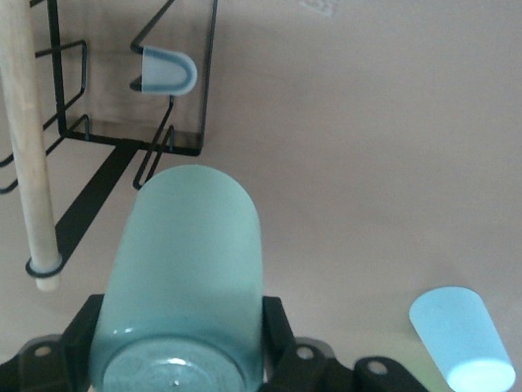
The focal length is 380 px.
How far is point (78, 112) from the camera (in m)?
0.348
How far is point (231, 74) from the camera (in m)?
0.317
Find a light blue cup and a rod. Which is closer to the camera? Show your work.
Light blue cup: at (462, 343), depth: about 35.9 cm
Rod: at (18, 105), depth: about 15.4 cm
Comparison: 15.4 < 35.9
Answer: rod
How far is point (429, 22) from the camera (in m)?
0.283
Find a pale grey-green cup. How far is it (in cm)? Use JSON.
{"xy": [190, 263], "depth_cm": 14.0}
